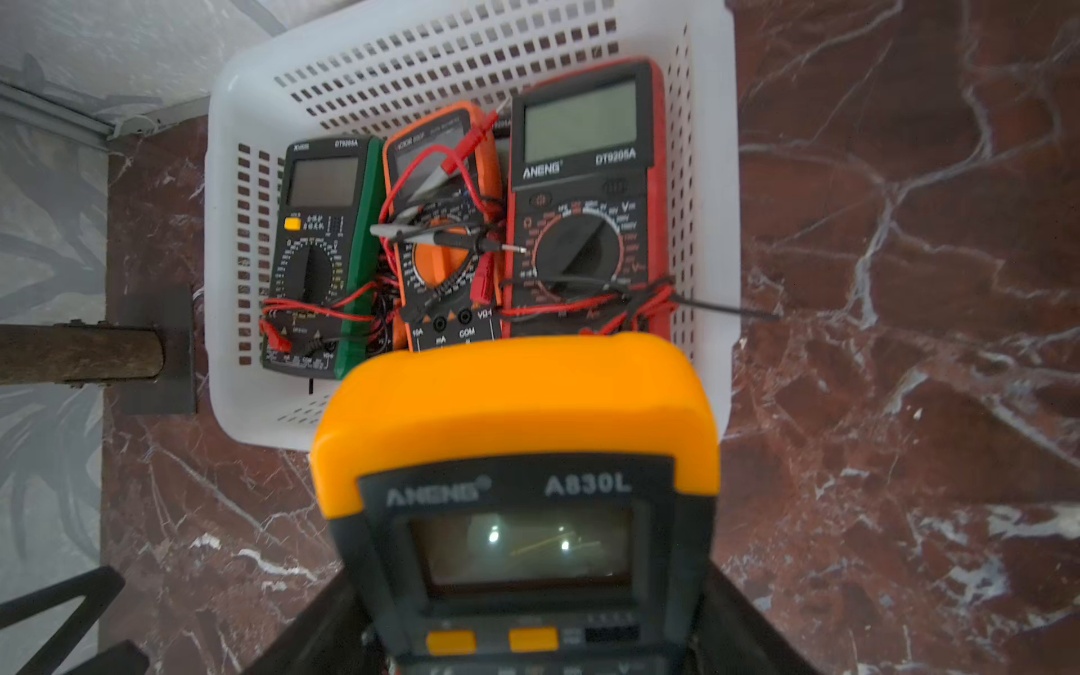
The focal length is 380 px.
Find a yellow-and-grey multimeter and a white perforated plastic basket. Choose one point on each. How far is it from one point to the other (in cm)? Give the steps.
Yellow-and-grey multimeter: pixel (512, 467), depth: about 5.5 cm
White perforated plastic basket: pixel (365, 68), depth: about 27.2 cm
Gap across the image: about 22.9 cm
Depth gap = 27.2 - 5.5 = 21.7 cm
Distance = sqrt(gap across the image^2 + depth gap^2) = sqrt(22.9^2 + 21.7^2) = 31.5 cm
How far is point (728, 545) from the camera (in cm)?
26.5
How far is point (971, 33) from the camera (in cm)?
22.5
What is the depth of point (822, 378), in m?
0.25
